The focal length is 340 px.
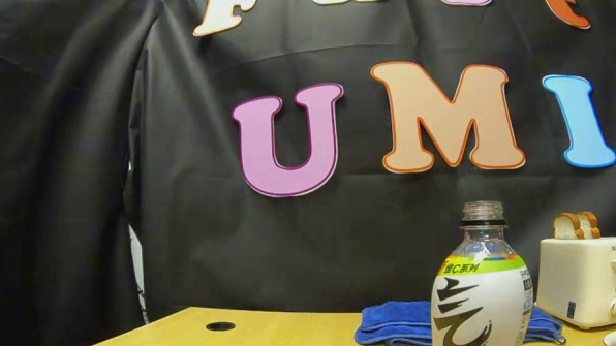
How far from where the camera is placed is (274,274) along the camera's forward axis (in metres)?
0.73

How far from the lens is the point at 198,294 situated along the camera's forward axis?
72.8 cm

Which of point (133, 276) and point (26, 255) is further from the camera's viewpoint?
point (133, 276)

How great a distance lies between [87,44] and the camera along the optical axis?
691 millimetres

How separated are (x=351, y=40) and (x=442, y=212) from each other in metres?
0.57

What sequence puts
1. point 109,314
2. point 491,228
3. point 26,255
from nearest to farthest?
point 491,228 < point 26,255 < point 109,314

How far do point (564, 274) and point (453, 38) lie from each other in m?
0.71

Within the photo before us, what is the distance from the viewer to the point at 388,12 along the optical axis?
86.0cm

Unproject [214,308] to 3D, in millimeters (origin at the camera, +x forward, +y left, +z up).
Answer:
(727, 234, -372)

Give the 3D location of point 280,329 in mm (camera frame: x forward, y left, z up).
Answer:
(502, 47, -302)

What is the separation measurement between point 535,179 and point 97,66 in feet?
3.72

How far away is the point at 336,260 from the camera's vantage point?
71.7cm

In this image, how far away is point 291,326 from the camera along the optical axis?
20.54 inches

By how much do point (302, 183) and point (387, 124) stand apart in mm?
258

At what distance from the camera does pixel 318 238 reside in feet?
2.43

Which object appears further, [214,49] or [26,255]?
[214,49]

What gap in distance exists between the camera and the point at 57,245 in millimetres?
543

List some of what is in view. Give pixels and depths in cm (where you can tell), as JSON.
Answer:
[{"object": "water bottle", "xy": [480, 314]}, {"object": "white toaster", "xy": [587, 280]}, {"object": "folded blue towel", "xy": [400, 324], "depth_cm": 45.9}]
